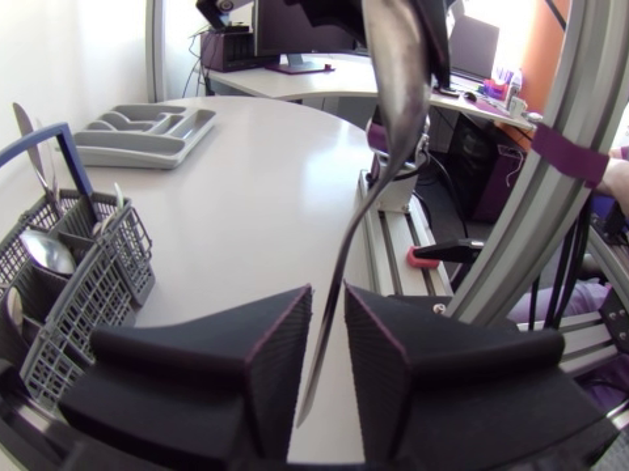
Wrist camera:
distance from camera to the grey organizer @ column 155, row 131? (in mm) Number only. 578
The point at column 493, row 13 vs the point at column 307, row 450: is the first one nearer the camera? No.
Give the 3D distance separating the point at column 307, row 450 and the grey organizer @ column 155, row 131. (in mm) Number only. 662
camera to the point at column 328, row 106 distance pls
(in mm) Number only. 2161
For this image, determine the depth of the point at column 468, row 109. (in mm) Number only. 1233
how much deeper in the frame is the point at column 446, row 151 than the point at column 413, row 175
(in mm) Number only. 1901
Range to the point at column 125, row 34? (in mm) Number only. 794
